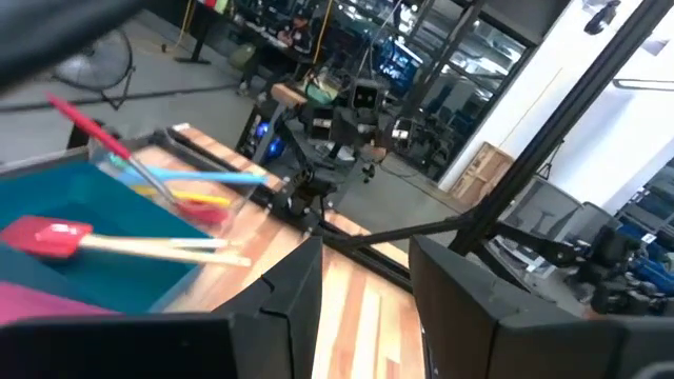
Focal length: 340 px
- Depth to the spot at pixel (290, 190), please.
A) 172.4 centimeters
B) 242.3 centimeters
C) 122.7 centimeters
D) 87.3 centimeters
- D
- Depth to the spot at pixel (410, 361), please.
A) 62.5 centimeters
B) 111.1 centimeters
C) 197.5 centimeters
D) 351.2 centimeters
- A
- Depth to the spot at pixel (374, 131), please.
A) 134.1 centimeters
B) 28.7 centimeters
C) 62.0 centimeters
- C
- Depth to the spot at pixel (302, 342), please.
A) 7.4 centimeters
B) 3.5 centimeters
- A
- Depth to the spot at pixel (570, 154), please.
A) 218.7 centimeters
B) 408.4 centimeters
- B
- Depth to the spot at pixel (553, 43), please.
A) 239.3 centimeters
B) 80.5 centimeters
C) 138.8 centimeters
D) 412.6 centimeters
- D
